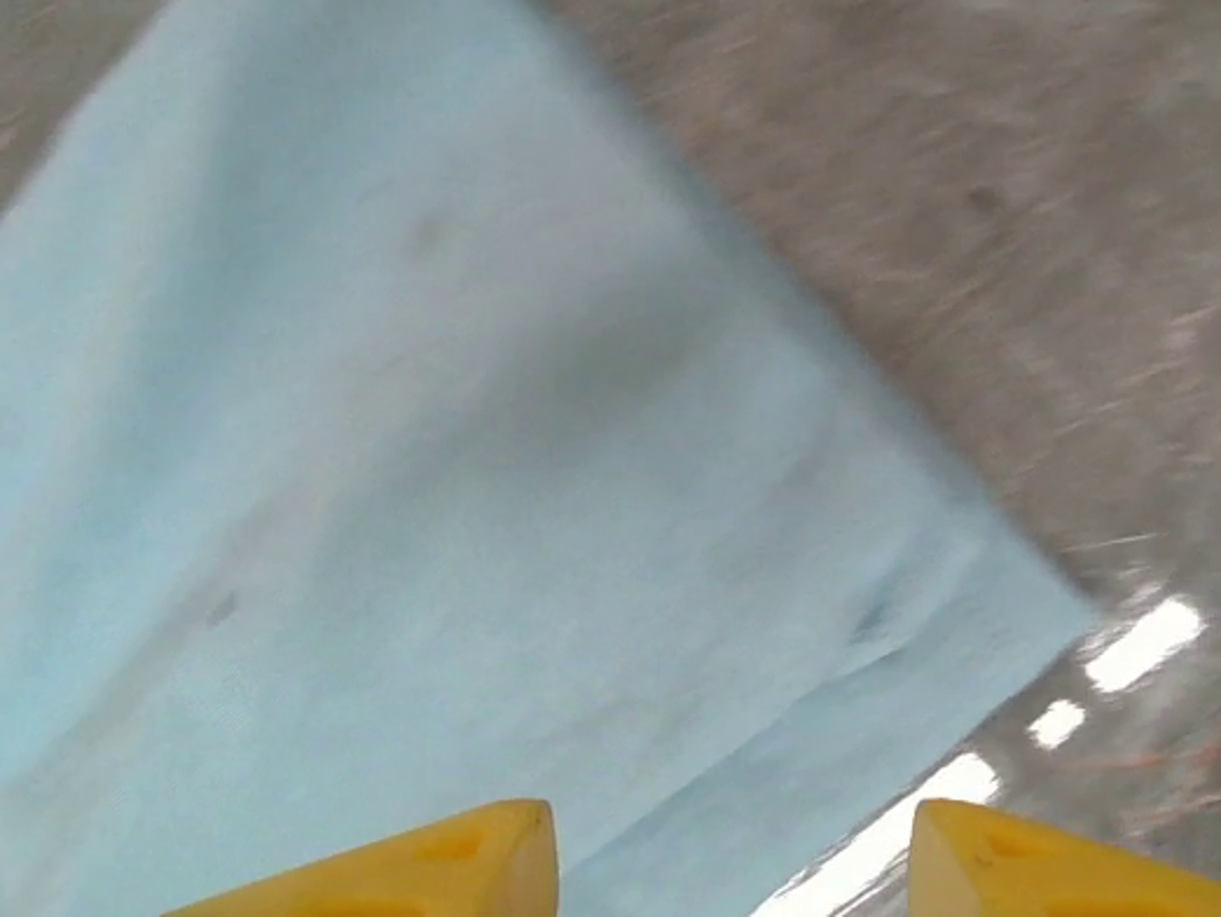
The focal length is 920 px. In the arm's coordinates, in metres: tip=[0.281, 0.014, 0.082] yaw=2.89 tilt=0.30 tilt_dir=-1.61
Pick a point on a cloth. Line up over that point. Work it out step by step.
Cloth: at (426, 471)
Going straight down, the gripper lands at: (758, 631)
Error right in the image ≈ -0.058 m
Error up in the image ≈ 0.029 m
Image right, in the arm's axes = (cos(yaw), sin(yaw)) = (cos(2.89), sin(2.89)) = (-0.969, 0.249)
Image up, in the arm's axes = (-sin(yaw), cos(yaw)) = (-0.249, -0.969)
Move = error right × image right + error up × image up = -0.058 × (-0.969, 0.249) + 0.029 × (-0.249, -0.969) = (0.049, -0.043) m
New position = tip + move = (0.281, 0.014) + (0.049, -0.043) = (0.330, -0.029) m
Length of the move = √(0.049² + (-0.043)²) = 0.065 m
Lined up before the move (within 0.02 m)? 0.065 ≥ 0.02, so no
